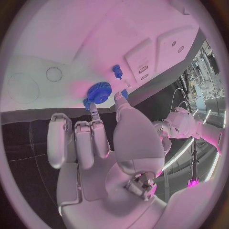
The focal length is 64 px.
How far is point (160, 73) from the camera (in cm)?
18.1
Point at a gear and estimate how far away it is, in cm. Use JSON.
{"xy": [99, 92], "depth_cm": 13.3}
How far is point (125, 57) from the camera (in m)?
0.09
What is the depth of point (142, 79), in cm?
17.3
